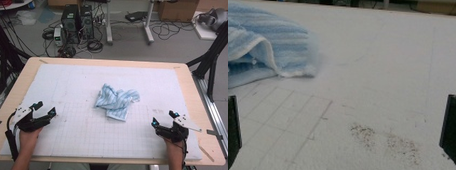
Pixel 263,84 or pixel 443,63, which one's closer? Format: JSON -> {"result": "pixel 263,84"}
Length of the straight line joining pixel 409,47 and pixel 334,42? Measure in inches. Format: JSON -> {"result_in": 4}
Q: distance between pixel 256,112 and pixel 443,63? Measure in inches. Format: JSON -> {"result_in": 8}
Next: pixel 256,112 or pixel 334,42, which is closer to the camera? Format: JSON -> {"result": "pixel 256,112"}
